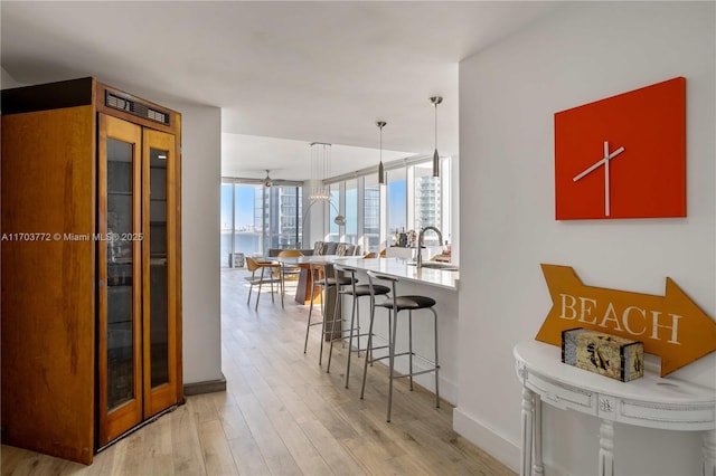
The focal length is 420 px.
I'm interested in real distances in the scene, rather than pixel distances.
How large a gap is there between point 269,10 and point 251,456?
96.1 inches

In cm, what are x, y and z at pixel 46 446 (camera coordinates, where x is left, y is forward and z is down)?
(185, 250, 124)

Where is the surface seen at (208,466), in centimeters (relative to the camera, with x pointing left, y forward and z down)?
(85, 238, 129)

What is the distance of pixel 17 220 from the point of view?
254cm

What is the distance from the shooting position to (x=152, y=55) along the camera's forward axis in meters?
2.55

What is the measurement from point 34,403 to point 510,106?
10.8 ft

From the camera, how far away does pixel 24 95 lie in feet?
8.35

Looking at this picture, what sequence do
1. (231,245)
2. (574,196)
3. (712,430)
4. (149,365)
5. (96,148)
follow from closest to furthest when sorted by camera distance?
(712,430)
(574,196)
(96,148)
(149,365)
(231,245)

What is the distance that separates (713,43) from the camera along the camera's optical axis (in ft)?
4.98

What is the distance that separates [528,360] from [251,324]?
460 cm

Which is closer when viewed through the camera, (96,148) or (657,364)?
(657,364)

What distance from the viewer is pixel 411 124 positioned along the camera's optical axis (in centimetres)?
427

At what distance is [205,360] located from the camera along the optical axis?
11.5ft

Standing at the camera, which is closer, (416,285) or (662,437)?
(662,437)

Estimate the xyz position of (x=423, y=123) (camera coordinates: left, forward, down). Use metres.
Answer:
(-0.66, 4.24, -1.15)

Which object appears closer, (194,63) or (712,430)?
(712,430)

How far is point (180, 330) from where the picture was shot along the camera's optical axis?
319 centimetres

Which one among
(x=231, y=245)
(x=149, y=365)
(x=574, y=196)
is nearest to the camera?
(x=574, y=196)

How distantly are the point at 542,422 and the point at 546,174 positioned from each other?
4.17ft

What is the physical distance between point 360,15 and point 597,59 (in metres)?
1.12

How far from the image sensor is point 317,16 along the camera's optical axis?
208 centimetres

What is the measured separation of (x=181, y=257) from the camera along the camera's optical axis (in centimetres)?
334

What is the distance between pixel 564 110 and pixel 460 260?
1.09 meters
